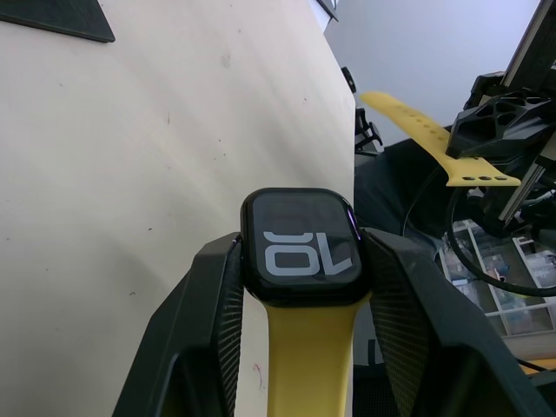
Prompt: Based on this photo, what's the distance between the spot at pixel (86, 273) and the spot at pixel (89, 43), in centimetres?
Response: It's about 9.4 centimetres.

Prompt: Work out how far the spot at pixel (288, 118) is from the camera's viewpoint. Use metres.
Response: That's 0.296 metres.

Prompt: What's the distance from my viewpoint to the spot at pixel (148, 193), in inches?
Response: Estimated at 5.3 inches.

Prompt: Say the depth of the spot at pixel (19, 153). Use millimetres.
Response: The depth is 100 millimetres.

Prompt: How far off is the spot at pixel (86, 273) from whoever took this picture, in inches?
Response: About 4.1 inches from the camera.

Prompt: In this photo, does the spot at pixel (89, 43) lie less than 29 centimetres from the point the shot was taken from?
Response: Yep

